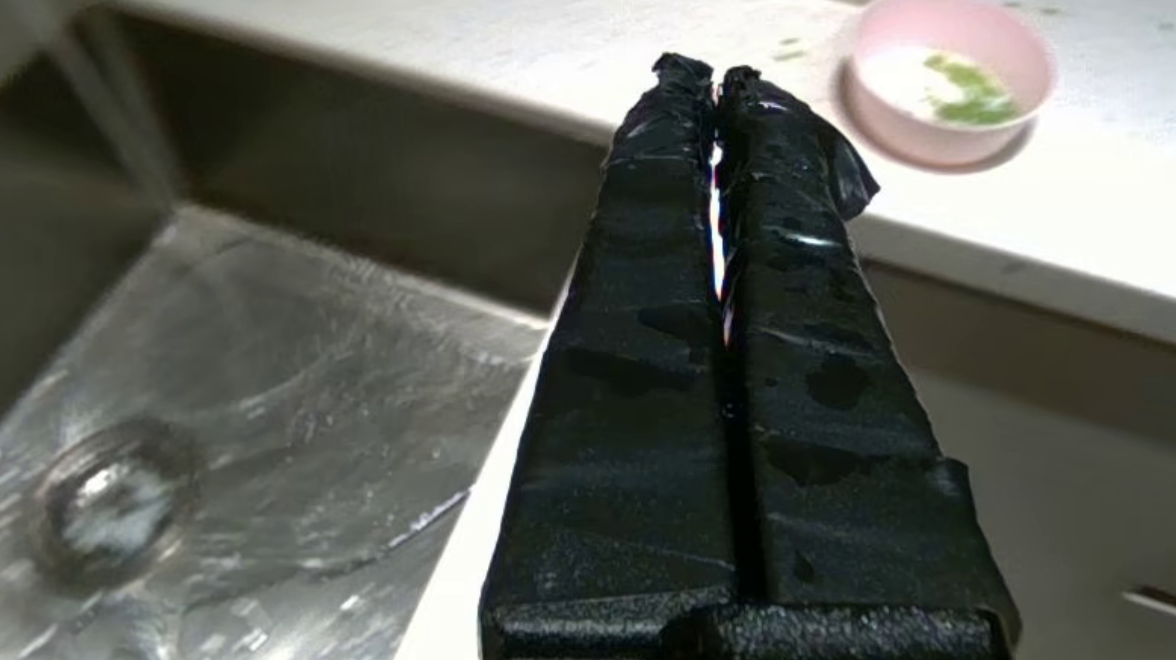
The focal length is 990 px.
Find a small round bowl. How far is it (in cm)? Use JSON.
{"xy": [948, 21], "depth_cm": 62.1}
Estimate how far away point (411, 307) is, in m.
0.754
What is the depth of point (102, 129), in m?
0.706
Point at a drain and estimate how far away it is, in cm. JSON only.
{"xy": [121, 482], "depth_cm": 66.3}
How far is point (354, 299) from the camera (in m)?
0.760
